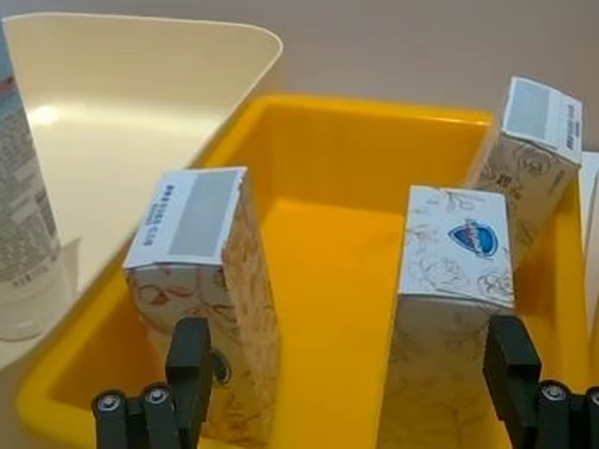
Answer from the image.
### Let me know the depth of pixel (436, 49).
46.1 cm

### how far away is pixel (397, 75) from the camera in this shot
48.2 cm

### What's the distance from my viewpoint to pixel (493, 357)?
16.8 cm

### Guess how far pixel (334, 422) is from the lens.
28.6 cm

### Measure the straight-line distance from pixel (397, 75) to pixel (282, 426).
28.8 cm

